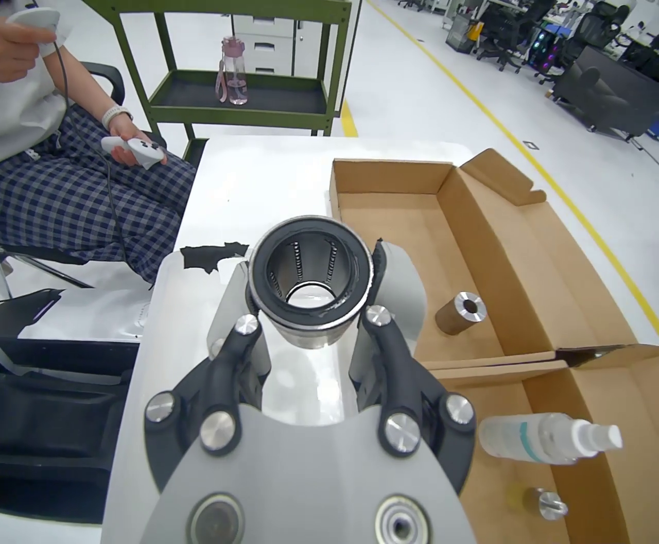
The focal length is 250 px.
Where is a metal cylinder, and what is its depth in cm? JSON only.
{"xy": [465, 310], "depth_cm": 27.9}
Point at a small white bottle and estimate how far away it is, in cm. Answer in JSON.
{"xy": [554, 439], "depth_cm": 16.8}
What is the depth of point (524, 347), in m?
0.274
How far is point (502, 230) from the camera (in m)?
0.346
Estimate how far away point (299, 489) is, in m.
0.048
